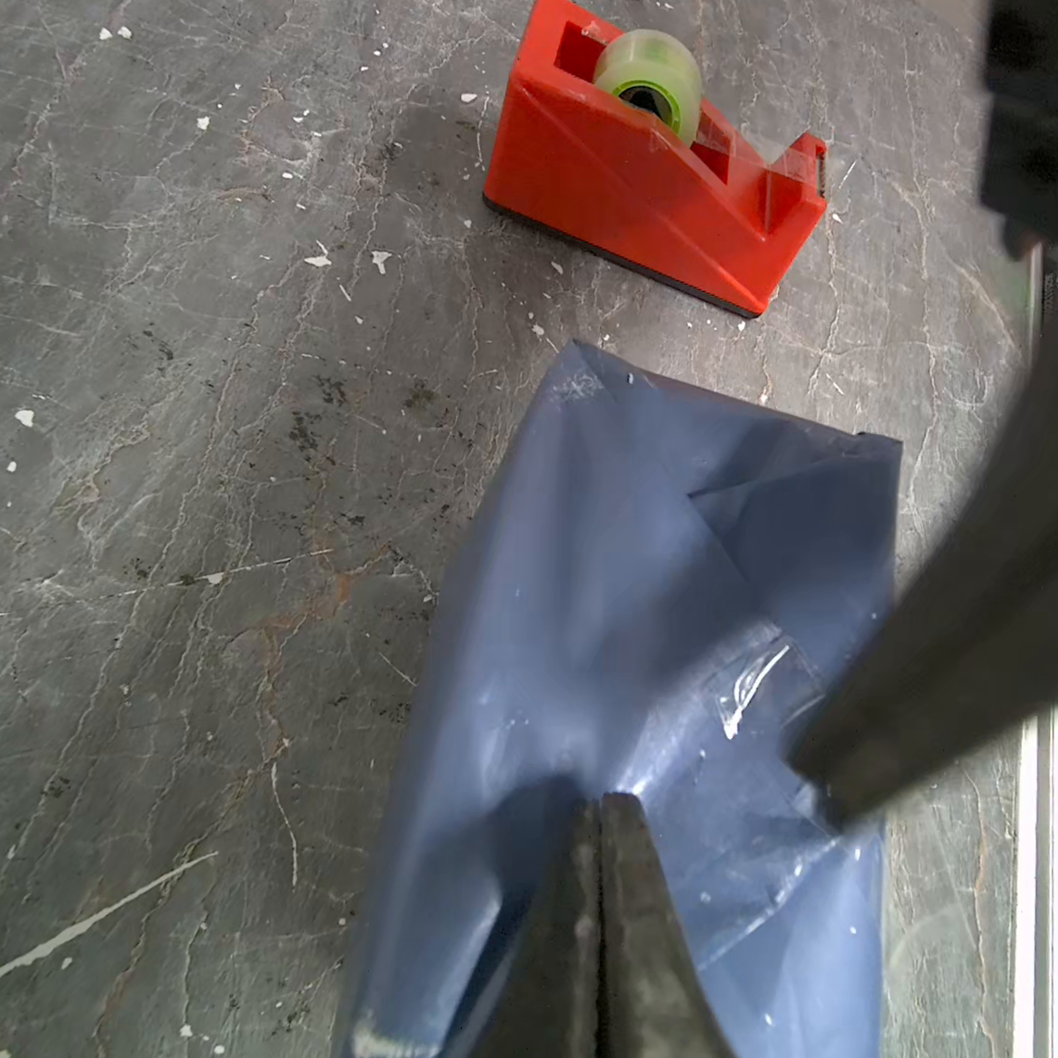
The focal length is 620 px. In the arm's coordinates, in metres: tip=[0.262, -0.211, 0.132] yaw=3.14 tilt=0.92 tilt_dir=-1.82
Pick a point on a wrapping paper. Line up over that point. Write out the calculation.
Wrapping paper: at (637, 554)
Spot straight below the gripper: (486, 811)
Error right in the image ~ 0.003 m
Error up in the image ~ 0.040 m
Image right, in the arm's axes = (cos(yaw), sin(yaw)) = (cos(3.14), sin(3.14)) = (-1.000, 0.002)
Image up, in the arm's axes = (-sin(yaw), cos(yaw)) = (-0.002, -1.000)
Move = error right * image right + error up * image up = 0.003 * (-1.000, 0.002) + 0.040 * (-0.002, -1.000) = (-0.003, -0.040) m
Goal = tip + move = (0.262, -0.211) + (-0.003, -0.040) = (0.259, -0.251) m
Distance to move = sqrt((-0.003)**2 + (-0.040)**2) = 0.040 m
Lined up before moving (within 0.02 m)? 0.040 >= 0.02, so no
